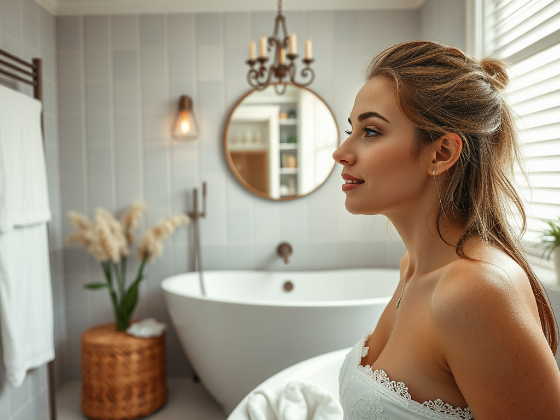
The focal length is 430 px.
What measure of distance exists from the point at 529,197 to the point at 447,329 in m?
1.49

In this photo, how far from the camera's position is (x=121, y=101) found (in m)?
2.84

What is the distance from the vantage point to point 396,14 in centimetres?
288

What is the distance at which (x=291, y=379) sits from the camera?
1357 mm

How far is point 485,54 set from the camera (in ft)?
6.71

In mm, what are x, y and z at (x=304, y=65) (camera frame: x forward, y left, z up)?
(2875, -166, 967)

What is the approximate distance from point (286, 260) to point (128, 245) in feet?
3.35

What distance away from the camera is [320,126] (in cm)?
290

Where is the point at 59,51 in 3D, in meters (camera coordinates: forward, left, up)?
(2.81, 1.44, 1.04)

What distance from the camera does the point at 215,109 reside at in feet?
9.41

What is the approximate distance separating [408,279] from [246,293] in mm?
1949

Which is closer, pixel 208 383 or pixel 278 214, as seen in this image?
pixel 208 383

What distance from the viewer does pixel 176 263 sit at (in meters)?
2.89

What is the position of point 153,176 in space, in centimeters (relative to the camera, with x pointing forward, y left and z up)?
(287, 84, 22)

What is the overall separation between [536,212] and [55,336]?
283 cm

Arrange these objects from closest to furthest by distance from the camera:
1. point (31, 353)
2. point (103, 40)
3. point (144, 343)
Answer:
1. point (31, 353)
2. point (144, 343)
3. point (103, 40)

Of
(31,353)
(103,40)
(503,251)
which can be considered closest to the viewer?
(503,251)

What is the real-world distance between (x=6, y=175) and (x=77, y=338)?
1.45m

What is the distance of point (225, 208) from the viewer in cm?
291

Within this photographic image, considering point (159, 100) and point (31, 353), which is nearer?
point (31, 353)

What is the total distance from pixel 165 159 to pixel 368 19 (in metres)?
1.65

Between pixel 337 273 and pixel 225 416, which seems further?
pixel 337 273

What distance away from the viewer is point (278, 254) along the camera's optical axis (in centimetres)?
294
